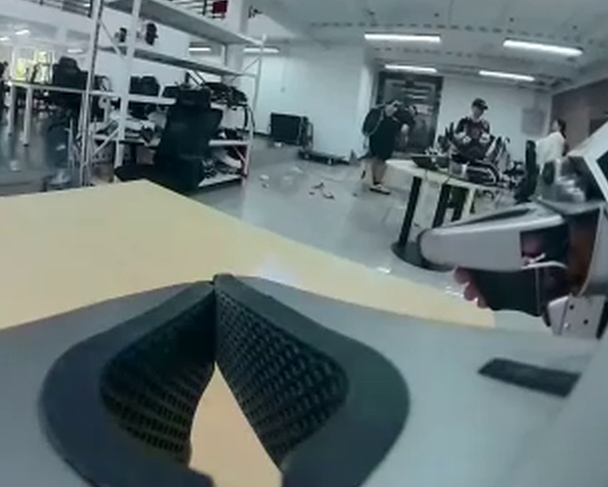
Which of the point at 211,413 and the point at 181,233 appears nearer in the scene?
the point at 211,413

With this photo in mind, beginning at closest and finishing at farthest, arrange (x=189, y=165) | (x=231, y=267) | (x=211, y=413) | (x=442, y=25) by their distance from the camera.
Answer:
(x=211, y=413)
(x=231, y=267)
(x=189, y=165)
(x=442, y=25)

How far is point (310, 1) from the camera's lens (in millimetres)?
3540

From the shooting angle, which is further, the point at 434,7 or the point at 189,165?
the point at 434,7

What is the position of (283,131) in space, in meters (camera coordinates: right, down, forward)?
(-0.299, -1.994, 5.265)

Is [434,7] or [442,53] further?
[442,53]

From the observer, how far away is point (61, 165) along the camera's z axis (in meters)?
1.99

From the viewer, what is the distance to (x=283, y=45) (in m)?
4.60

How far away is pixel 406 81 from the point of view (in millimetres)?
5310

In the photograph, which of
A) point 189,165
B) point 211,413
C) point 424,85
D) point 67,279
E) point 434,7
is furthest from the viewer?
point 424,85

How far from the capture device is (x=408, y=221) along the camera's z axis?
281.9 centimetres

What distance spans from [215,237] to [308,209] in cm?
273.8

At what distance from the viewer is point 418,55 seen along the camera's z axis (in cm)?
488.5

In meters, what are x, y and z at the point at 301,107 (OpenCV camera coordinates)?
(0.056, -2.385, 5.115)

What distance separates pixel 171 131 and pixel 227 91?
1.13 metres

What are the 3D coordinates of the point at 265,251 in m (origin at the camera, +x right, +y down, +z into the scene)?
(-0.082, 0.019, 0.683)

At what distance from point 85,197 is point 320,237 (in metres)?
2.24

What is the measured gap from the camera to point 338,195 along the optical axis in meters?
4.11

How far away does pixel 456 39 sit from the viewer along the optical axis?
4441 millimetres

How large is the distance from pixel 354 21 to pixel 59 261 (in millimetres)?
5494

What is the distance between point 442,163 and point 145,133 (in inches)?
91.79

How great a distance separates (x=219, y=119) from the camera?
210.7 cm

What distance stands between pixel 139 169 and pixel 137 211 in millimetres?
1445
